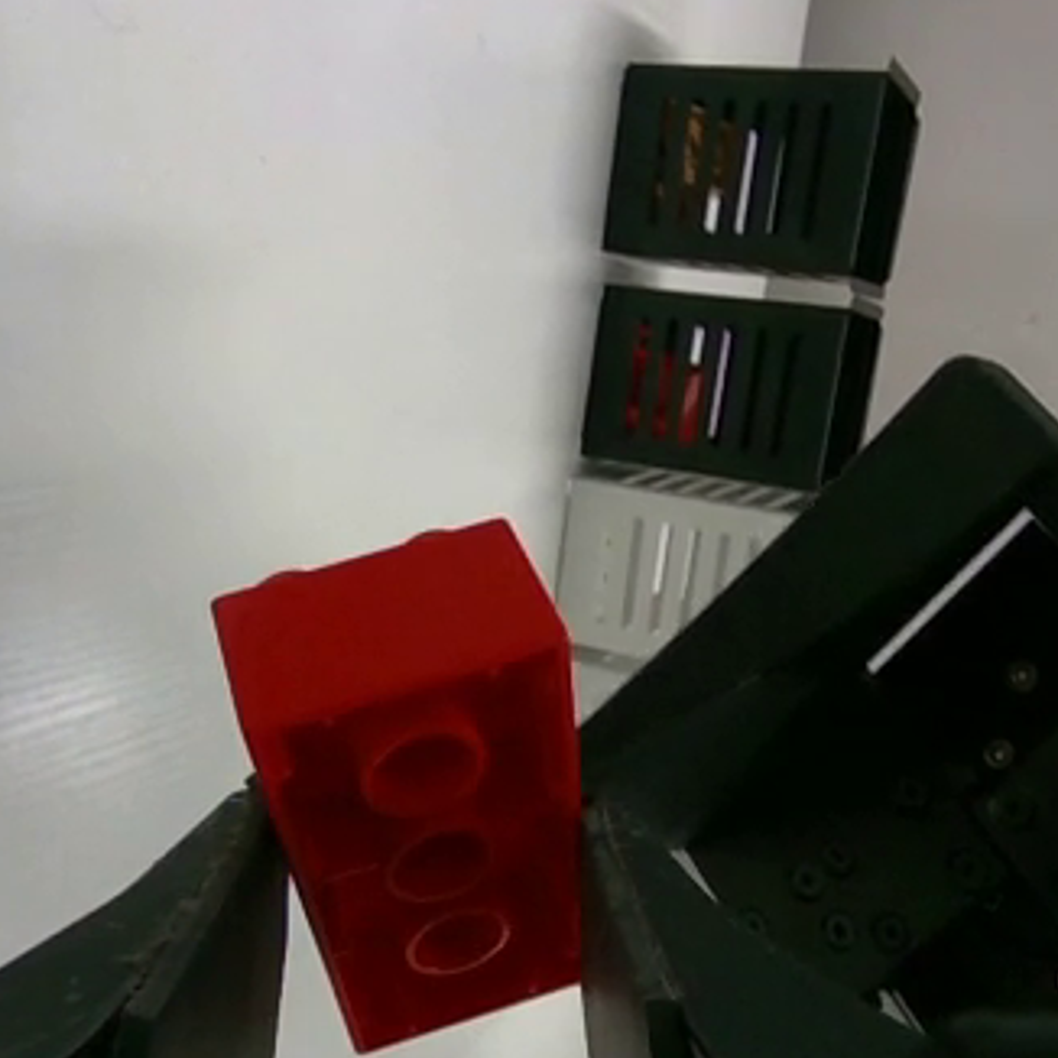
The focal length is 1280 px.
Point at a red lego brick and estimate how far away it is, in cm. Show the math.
Location: (400, 676)
Edge pixels: (277, 828), (574, 733)
Apparent size = √((574 - 277)² + (828 - 733)²) = 312 px
Real size ≈ 3.1 cm
Depth = focal length × real size / apparent size = 1280 × 3.1 / 312 = 12.7 cm
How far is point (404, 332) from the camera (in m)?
0.411
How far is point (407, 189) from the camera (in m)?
0.395
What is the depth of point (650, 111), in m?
0.516
